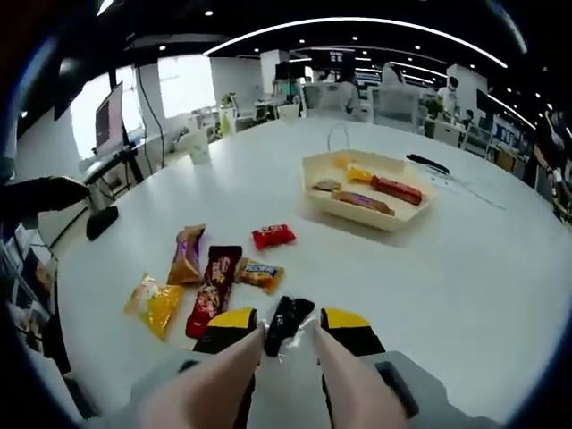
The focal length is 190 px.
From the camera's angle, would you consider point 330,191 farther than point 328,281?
Yes

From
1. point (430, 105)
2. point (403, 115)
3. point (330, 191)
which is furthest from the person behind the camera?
point (430, 105)

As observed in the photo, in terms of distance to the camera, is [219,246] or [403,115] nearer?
[219,246]

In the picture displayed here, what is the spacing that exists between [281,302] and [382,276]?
0.095 m

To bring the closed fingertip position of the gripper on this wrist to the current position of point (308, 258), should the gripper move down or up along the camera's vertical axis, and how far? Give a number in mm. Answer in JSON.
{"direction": "up", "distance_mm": 20}

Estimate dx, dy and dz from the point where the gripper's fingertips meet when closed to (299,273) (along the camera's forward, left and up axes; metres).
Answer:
(0.039, 0.002, 0.008)

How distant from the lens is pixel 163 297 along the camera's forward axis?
13.1 centimetres

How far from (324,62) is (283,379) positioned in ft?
9.513

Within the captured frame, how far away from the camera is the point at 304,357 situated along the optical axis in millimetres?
107

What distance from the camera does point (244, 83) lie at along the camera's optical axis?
4.544 metres

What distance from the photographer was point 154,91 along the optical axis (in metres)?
2.742

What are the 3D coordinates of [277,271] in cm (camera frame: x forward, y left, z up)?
(16.2, 1.0, -4.4)

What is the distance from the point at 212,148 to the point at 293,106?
0.502 m

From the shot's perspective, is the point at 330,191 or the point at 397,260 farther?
the point at 330,191

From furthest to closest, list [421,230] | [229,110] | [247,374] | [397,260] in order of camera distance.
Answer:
[229,110] → [421,230] → [397,260] → [247,374]

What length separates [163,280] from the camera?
163mm

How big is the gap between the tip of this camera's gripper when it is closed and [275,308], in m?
0.029

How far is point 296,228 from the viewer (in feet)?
0.706

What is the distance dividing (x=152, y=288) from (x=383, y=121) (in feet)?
6.113

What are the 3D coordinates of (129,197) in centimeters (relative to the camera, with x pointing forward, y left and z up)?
(35.0, 40.5, 6.3)

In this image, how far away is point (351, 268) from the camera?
6.51 inches

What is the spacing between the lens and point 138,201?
0.317m

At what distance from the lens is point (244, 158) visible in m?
0.424

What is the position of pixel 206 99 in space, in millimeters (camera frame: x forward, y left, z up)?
(3964, 2209, 3287)

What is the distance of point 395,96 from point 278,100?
2.784m

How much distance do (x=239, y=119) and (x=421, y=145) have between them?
3346 mm

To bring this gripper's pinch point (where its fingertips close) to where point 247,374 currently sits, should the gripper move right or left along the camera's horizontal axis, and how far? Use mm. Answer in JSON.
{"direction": "left", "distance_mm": 30}
